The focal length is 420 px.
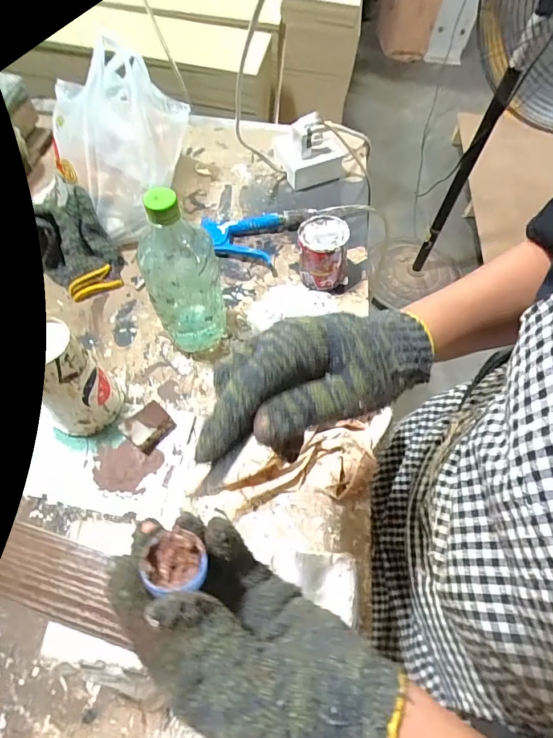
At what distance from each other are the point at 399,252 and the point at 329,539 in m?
1.663

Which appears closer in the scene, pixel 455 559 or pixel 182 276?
pixel 455 559

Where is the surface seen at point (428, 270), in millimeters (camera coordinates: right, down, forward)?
(651, -424, 1801)

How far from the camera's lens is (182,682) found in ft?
0.686

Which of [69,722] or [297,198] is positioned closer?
[69,722]

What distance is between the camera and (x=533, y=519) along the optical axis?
8.09 inches

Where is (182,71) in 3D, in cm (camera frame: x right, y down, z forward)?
(-23.6, -75.1, 105.9)

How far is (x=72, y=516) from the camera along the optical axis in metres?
0.451

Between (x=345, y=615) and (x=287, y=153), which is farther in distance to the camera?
(x=287, y=153)

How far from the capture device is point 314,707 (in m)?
0.192

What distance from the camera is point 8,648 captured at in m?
0.394

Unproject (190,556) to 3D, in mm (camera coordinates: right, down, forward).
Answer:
(-46, 99, 222)

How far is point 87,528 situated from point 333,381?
0.811 ft

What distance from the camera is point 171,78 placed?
1.075 metres

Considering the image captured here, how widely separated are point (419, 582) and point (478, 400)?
0.188m

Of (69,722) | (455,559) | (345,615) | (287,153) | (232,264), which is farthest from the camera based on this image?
(287,153)

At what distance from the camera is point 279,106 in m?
1.773

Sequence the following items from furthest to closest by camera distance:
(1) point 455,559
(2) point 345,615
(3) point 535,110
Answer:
(3) point 535,110 → (2) point 345,615 → (1) point 455,559

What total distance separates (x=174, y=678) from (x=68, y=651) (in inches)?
5.47

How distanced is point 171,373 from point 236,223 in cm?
26.6

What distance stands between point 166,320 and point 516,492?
39.9cm

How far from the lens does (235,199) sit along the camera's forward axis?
72.1cm

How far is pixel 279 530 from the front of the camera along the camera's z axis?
43.6cm
